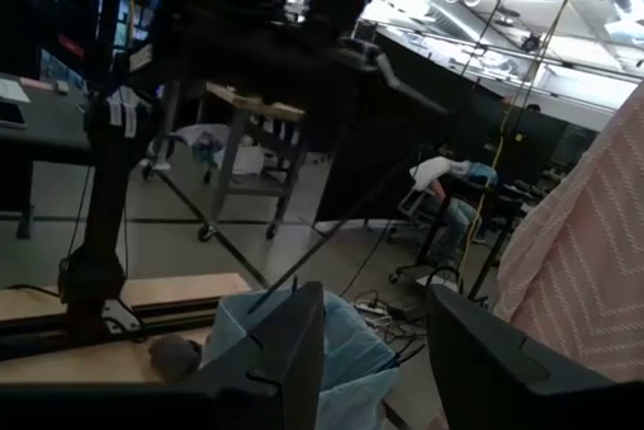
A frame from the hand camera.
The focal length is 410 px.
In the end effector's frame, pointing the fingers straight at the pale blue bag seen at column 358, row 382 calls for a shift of 2.0 cm right and 27.8 cm down.
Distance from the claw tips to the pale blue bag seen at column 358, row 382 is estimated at 40.3 cm.
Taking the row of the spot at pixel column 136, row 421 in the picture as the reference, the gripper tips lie above it.
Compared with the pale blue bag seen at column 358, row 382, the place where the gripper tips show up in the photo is higher.
